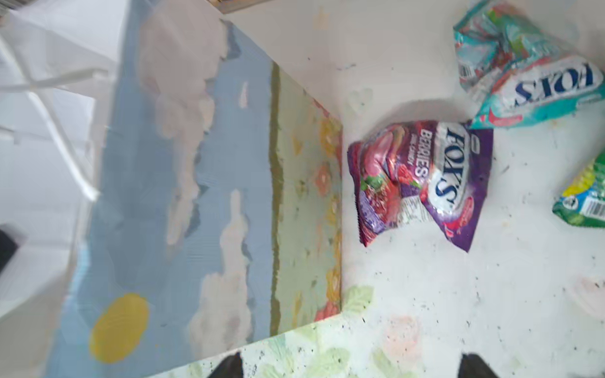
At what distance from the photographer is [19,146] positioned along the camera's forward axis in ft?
0.82

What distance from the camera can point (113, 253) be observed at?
0.558 feet

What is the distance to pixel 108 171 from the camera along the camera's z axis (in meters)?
0.17

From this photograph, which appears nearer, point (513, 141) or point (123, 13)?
point (123, 13)

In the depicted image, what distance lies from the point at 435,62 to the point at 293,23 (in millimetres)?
222

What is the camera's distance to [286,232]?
29.0 centimetres

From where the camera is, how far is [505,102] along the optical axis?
0.24 m

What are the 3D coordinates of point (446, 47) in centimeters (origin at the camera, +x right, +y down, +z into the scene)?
(16.2, -14.7, 34.7)

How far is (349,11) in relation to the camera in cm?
42.7

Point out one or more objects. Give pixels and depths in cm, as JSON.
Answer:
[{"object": "teal packet", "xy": [526, 87], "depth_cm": 23.3}, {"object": "purple packet", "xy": [419, 179], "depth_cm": 27.5}]

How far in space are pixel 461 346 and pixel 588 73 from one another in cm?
24.8

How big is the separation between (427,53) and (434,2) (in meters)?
0.06

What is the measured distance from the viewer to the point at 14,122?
247 mm

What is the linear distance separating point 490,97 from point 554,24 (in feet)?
0.42

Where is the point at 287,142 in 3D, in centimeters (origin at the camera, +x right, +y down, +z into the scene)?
(-1.1, -3.7, 29.3)

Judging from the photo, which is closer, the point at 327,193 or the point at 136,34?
the point at 136,34

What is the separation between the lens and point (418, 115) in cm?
35.4

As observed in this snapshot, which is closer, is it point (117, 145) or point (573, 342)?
point (117, 145)
